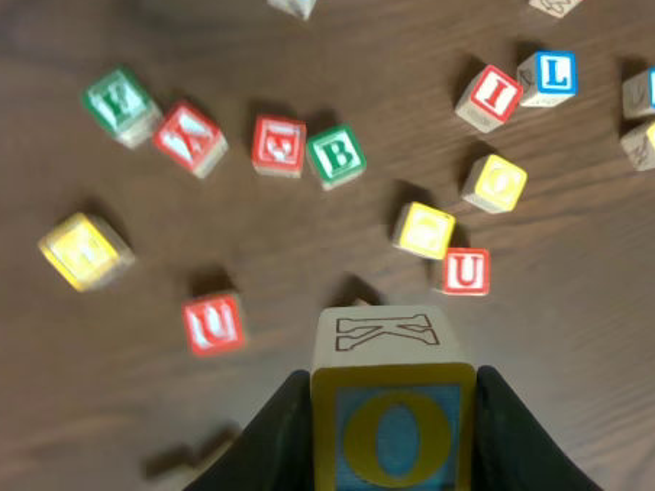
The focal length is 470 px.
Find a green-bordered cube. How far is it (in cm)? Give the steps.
Pixel: (119, 102)
Opposite edges: (103, 125), (145, 91)
Apparent size = √((145 - 103)² + (125 - 91)²) = 54 px
Real size ≈ 3.1 cm
Distance from the camera = focal length · real size / apparent size = 470 · 3.1 / 54 = 27.0 cm
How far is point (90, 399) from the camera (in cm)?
29.4
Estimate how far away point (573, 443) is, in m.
0.352
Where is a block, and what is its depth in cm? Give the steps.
Pixel: (393, 374)
Opposite edges: (312, 398), (474, 398)
Apparent size = 474 - 312 = 162 px
Real size ≈ 2.7 cm
Distance from the camera = focal length · real size / apparent size = 470 · 2.7 / 162 = 7.8 cm
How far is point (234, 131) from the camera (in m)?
0.316
